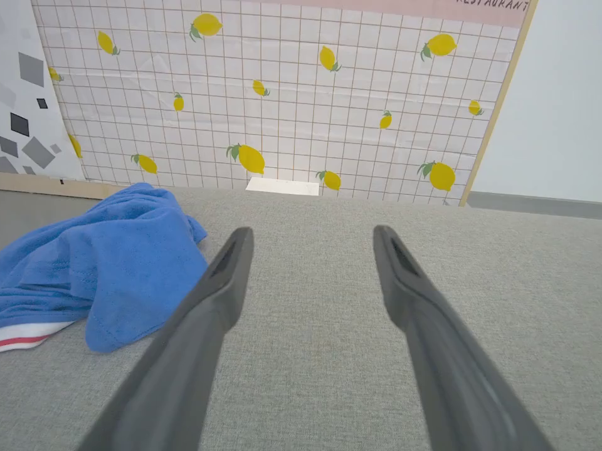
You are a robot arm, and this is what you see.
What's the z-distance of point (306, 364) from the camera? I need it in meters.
0.23 m.
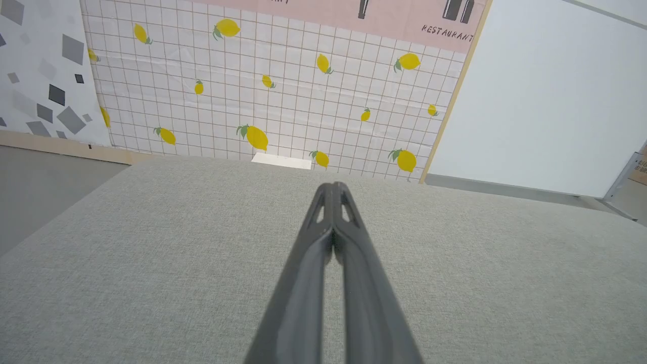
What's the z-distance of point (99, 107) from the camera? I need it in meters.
0.85 m.
